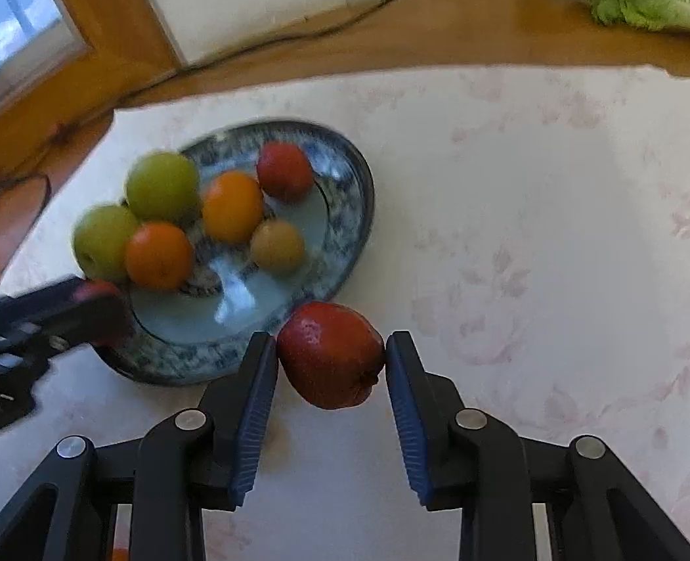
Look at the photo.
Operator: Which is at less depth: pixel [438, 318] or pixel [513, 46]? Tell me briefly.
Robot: Of the two, pixel [438, 318] and pixel [513, 46], the one nearest the camera is pixel [438, 318].
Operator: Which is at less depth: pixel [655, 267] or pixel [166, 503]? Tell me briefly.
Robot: Of the two, pixel [655, 267] and pixel [166, 503], the one nearest the camera is pixel [166, 503].
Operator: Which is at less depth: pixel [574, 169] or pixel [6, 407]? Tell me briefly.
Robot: Of the two, pixel [574, 169] and pixel [6, 407], the one nearest the camera is pixel [6, 407].
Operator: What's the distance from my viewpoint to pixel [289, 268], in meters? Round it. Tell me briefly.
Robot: Pixel [289, 268] is at a depth of 0.18 metres.
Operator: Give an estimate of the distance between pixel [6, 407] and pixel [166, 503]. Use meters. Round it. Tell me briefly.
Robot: The real-world distance between pixel [6, 407] and pixel [166, 503] is approximately 0.07 metres.
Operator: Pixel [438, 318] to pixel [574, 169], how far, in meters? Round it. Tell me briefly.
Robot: The actual distance between pixel [438, 318] and pixel [574, 169] is close to 0.11 metres.
